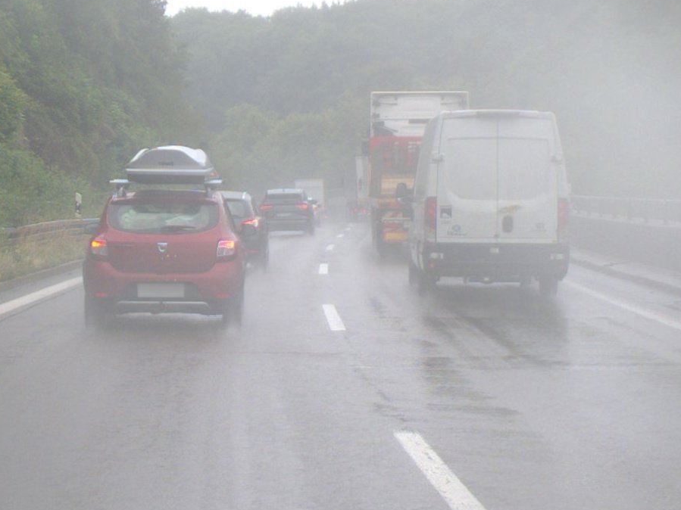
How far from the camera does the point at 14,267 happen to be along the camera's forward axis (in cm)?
3800

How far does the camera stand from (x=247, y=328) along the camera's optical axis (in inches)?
1051

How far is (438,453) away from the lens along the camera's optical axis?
15.0m

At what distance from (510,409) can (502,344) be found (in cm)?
86

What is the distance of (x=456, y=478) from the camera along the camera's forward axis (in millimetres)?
13535

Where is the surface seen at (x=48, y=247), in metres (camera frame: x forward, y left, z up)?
(45.36, 5.12, 0.14)

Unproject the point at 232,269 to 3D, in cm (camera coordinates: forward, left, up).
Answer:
(2679, 112, -15)

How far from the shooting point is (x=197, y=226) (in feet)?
87.7

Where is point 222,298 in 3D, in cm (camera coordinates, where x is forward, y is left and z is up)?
(2663, 121, -44)

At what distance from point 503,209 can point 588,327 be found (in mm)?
1911

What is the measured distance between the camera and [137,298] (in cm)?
2659

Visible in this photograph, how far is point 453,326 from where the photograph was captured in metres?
34.3

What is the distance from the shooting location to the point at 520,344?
34480 mm

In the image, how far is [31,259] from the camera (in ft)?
129
